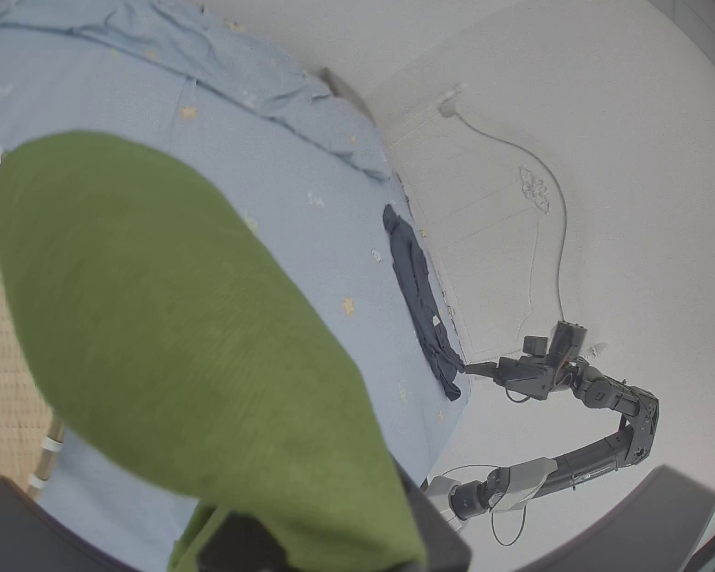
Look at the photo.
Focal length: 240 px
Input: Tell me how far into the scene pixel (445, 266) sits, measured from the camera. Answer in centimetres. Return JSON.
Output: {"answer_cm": 108.7}
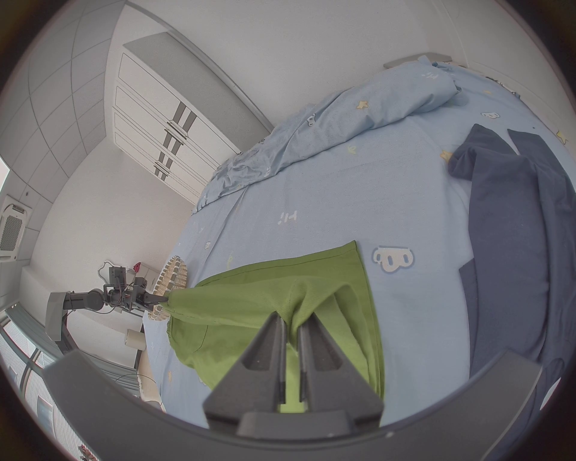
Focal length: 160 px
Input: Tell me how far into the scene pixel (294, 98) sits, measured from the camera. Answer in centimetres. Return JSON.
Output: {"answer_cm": 110.6}
